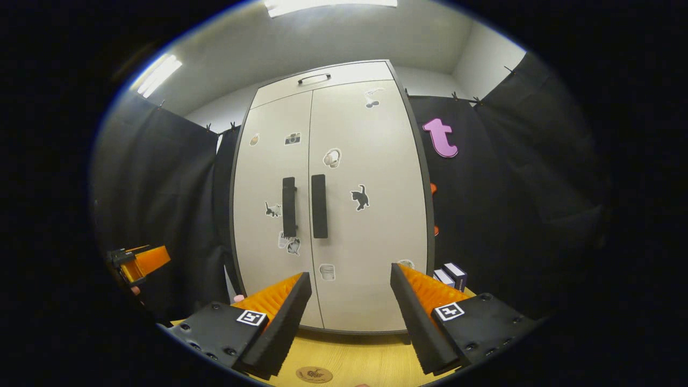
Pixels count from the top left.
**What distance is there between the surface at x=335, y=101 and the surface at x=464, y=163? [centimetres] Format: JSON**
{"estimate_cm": 78.1}

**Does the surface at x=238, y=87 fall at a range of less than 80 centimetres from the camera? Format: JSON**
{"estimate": false}

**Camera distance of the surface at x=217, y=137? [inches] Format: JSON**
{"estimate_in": 40.4}

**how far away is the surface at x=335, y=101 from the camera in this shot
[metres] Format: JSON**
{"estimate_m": 0.410}

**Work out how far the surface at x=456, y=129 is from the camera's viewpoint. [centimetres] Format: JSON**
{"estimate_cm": 79.6}

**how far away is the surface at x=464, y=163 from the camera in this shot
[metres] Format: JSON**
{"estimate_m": 0.769}

